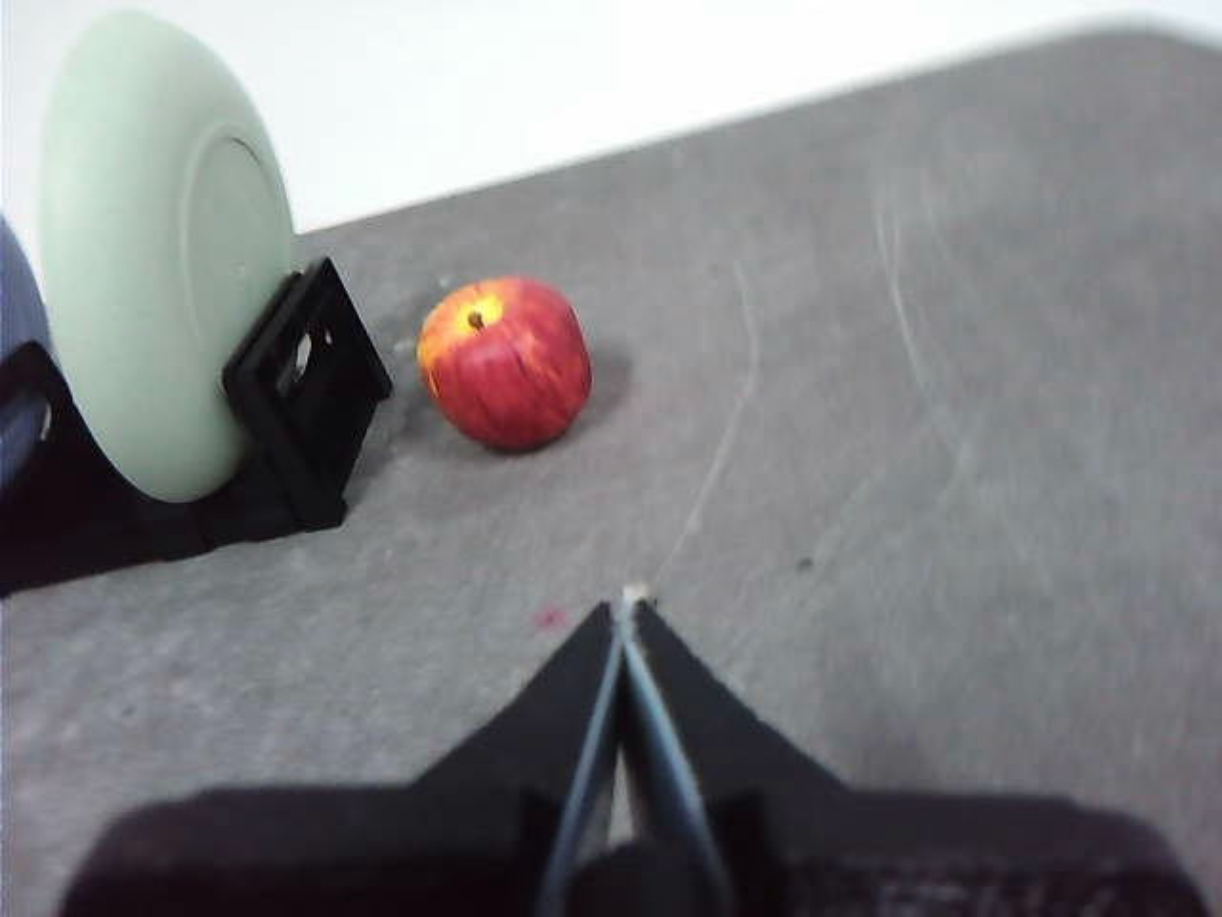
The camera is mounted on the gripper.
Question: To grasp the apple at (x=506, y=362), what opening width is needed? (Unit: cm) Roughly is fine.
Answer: Best guess: 7cm.

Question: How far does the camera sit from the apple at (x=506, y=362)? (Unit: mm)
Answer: 345mm or so.

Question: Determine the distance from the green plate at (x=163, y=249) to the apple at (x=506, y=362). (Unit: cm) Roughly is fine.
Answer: Just about 13cm.

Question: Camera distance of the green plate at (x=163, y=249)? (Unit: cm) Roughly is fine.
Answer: Somewhere near 30cm.

